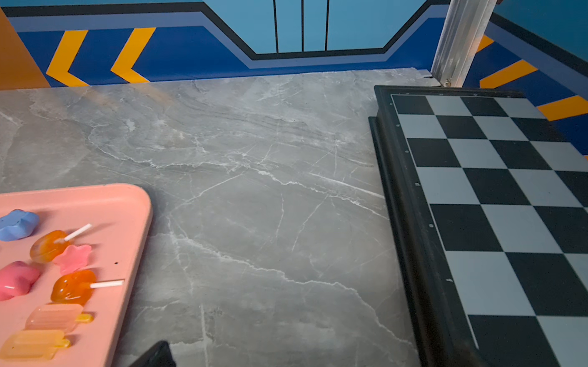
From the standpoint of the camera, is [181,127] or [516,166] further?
[181,127]

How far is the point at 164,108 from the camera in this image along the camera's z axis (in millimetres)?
350

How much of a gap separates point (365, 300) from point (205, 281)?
0.11m

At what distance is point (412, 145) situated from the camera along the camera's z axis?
0.23 metres

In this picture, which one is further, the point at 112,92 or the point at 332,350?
the point at 112,92

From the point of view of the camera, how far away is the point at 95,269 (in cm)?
19.8

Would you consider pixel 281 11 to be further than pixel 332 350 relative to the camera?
Yes

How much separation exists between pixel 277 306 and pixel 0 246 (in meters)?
0.21

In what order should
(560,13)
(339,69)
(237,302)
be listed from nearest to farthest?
(237,302)
(560,13)
(339,69)

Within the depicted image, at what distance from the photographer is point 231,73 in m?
0.43

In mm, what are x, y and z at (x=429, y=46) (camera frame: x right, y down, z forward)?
(213, -200, 434)

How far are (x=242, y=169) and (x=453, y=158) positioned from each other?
7.25 inches

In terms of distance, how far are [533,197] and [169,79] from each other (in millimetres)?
454

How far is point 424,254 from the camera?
0.16m

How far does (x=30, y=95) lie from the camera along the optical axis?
376 millimetres

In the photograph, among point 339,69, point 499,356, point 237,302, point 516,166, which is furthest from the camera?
point 339,69

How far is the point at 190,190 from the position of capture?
254mm

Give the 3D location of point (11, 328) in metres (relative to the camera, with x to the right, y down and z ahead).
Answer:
(-0.166, 0.081, 0.173)

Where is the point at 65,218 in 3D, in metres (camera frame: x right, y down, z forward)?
(-0.178, 0.026, 0.231)

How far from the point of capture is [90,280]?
0.617 feet

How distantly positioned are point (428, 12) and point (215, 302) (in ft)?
1.47

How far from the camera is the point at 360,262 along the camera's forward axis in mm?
199

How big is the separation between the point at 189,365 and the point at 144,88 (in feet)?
1.10
